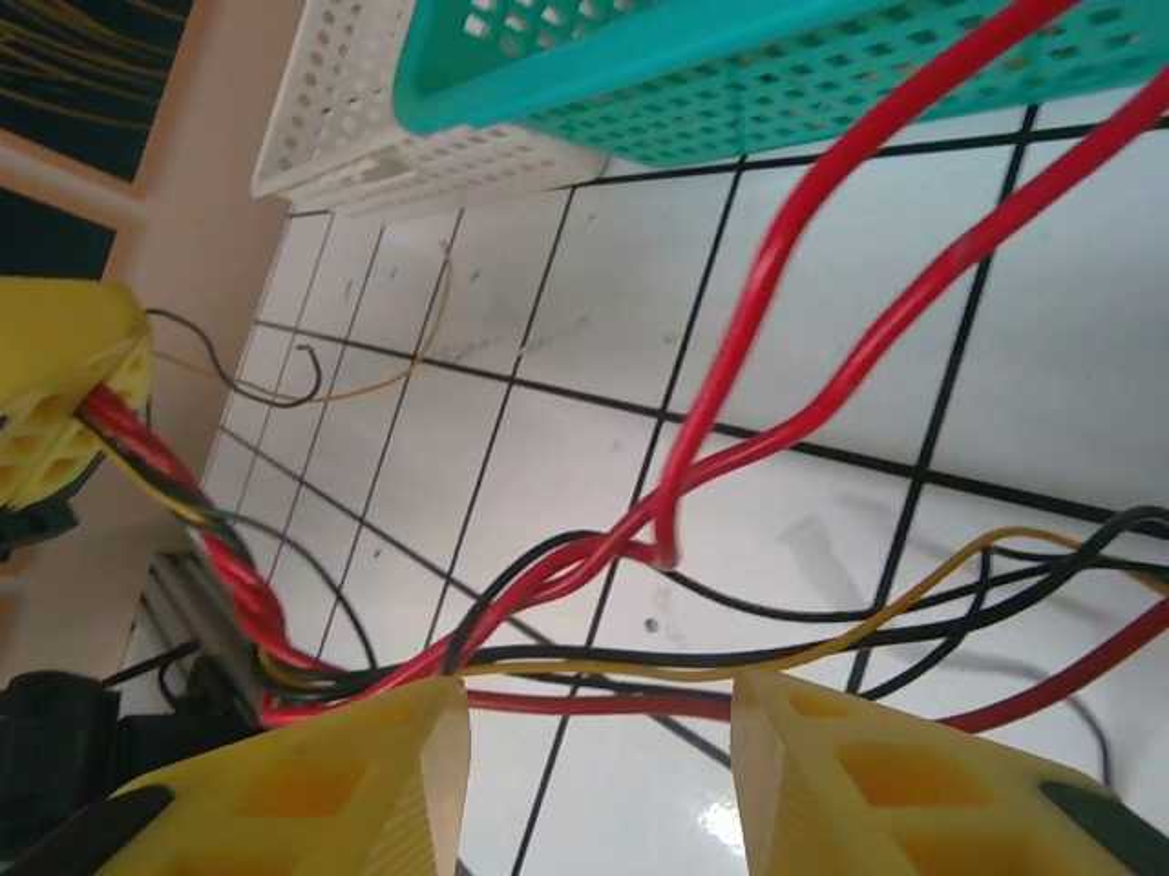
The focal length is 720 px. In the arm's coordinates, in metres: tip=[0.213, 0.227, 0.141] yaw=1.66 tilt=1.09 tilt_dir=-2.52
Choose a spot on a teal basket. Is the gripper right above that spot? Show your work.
Teal basket: pixel (667, 92)
Spot straight below the gripper: (964, 724)
Offset right in the image ≈ -0.021 m
Offset up in the image ≈ 0.173 m
Image right, in the arm's axes = (cos(yaw), sin(yaw)) = (cos(1.66), sin(1.66)) = (-0.089, 0.996)
Image up, in the arm's axes = (-sin(yaw), cos(yaw)) = (-0.996, -0.089)
Move = offset right × image right + offset up × image up = -0.021 × (-0.089, 0.996) + 0.173 × (-0.996, -0.089) = (-0.170, -0.036) m
Goal = tip + move = (0.213, 0.227) + (-0.170, -0.036) = (0.043, 0.191) m
Distance to move = √((-0.170)² + (-0.036)²) = 0.174 m
Lined up (within 0.02 m)? 0.174 ≥ 0.02, so no
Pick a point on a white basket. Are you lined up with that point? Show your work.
White basket: pixel (338, 154)
Spot straight below the gripper: (964, 724)
Offset right in the image ≈ -0.207 m
Offset up in the image ≈ 0.269 m
Image right, in the arm's axes = (cos(yaw), sin(yaw)) = (cos(1.66), sin(1.66)) = (-0.089, 0.996)
Image up, in the arm's axes = (-sin(yaw), cos(yaw)) = (-0.996, -0.089)
Move = offset right × image right + offset up × image up = -0.207 × (-0.089, 0.996) + 0.269 × (-0.996, -0.089) = (-0.250, -0.230) m
Goal = tip + move = (0.213, 0.227) + (-0.250, -0.230) = (-0.037, -0.003) m
Distance to move = √((-0.250)² + (-0.230)²) = 0.340 m
Lined up (within 0.02 m)? 0.340 ≥ 0.02, so no
